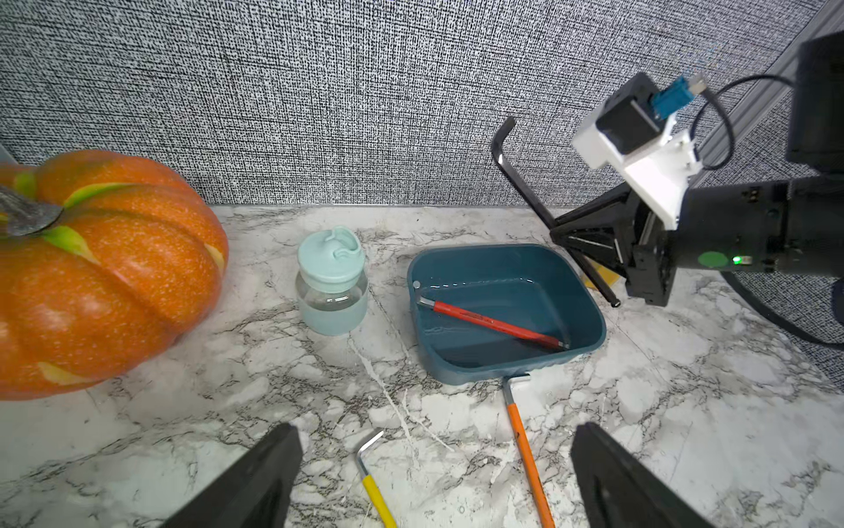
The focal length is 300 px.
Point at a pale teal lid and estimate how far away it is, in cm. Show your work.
Position in the image: (329, 250)
Edges: (300, 270), (363, 252)
Apparent size = √((363 - 300)² + (270 - 252)²) = 66 px
Actual size ≈ 6.2 cm
Distance = focal length · actual size / apparent size = 300 · 6.2 / 66 = 28.2 cm
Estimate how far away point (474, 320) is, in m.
0.392
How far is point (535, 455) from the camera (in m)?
0.318
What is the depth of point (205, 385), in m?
0.297
